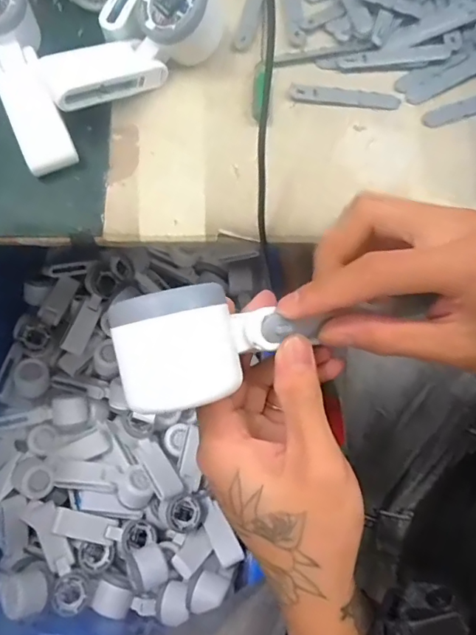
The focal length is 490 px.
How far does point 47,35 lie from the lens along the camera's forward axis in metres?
0.426

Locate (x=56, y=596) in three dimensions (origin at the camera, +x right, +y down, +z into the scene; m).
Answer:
(-0.268, 0.409, 0.720)

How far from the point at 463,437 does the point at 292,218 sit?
0.272 m

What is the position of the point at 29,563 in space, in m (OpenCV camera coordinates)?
(-0.336, 0.393, 0.781)

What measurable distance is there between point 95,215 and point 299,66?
220mm

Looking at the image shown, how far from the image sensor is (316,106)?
41.1 cm

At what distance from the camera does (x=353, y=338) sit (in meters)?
0.256

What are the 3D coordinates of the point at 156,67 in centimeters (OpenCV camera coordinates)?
(-6.7, -20.7, 39.3)

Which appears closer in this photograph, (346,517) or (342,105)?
(346,517)

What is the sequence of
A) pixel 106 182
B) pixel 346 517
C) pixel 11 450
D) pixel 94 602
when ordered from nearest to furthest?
1. pixel 346 517
2. pixel 106 182
3. pixel 94 602
4. pixel 11 450

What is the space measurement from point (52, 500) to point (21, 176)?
573 millimetres

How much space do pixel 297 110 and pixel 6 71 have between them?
0.778 ft

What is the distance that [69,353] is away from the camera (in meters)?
0.842

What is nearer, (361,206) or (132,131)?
(361,206)

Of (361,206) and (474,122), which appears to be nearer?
(361,206)

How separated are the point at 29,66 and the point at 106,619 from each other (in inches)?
28.48

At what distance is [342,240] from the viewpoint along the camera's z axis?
256 mm

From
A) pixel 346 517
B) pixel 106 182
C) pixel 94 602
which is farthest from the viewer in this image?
pixel 94 602

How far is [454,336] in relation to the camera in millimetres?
247

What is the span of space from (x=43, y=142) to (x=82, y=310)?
0.503 metres

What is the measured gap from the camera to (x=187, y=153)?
1.315ft

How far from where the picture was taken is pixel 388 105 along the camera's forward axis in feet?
1.361

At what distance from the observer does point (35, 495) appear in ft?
2.516
